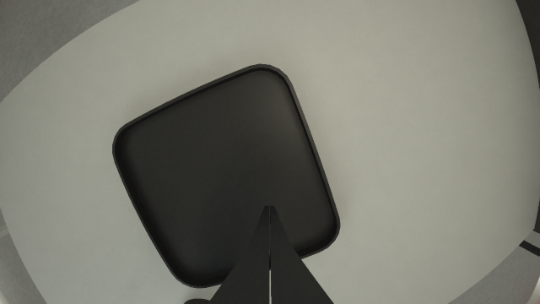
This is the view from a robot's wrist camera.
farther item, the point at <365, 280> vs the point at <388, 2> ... the point at <365, 280>
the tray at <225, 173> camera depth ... 30.9 cm
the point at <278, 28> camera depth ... 29.0 cm
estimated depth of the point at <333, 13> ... 28.9 cm
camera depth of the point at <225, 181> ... 31.1 cm
